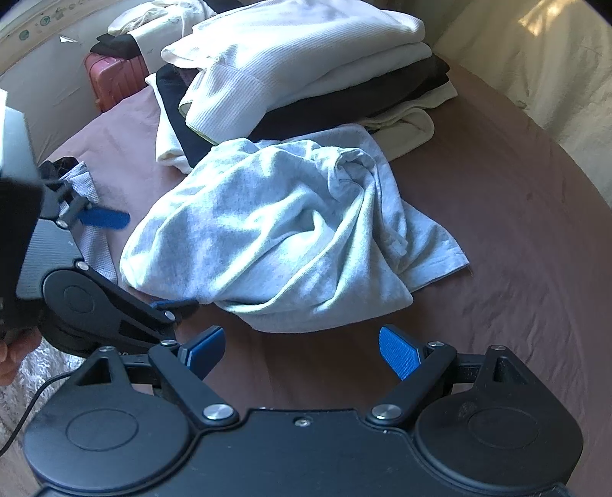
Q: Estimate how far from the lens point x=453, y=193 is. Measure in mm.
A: Around 312 millimeters
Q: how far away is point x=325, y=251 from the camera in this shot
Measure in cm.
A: Around 18.2 centimeters
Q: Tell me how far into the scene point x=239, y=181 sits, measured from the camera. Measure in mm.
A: Around 192 millimeters
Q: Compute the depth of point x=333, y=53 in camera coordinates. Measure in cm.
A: Around 24.7 centimeters
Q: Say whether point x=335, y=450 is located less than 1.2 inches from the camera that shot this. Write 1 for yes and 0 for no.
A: 0
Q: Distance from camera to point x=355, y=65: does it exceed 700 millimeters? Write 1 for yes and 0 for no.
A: 0
